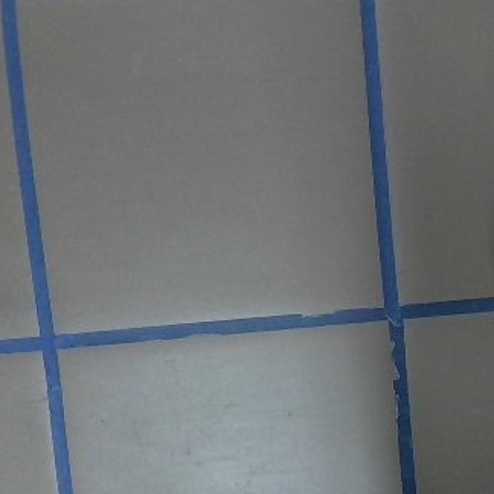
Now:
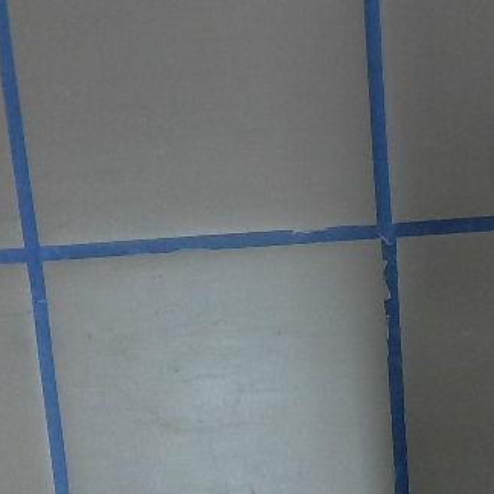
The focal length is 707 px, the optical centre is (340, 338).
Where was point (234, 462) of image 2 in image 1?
out of view
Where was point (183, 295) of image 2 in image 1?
[195, 379]
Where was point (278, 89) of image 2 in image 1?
[285, 180]
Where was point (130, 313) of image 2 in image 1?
[143, 398]
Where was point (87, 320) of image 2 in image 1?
[101, 406]
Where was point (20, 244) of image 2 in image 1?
[36, 333]
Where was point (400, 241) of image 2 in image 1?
[407, 323]
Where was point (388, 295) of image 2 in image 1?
[396, 375]
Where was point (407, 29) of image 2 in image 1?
[409, 121]
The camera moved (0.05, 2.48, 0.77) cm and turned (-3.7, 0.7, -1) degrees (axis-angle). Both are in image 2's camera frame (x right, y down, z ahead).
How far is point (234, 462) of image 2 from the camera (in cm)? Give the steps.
Match in image 1: out of view, so can't triangulate
Depth ≈ 49.7 cm
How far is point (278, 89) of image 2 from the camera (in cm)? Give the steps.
Match in image 1: (285, 180)
Lens distortion: small
With the camera's turn undone = (285, 180) rotated by (3.7, -0.7, 1) degrees = (279, 130)
Shift in y = 130 - 89 = 41 px
Pixels from centre = 130 - 338 = -208 px
Depth = (focal length * move down - pixels from centre * move ahead) / shift = (707 * 2.48 - (-208) * 0.77) / 41 = (1753.36 - (-160.16)) / 41 = 1913.52 / 41 = 46.7 cm
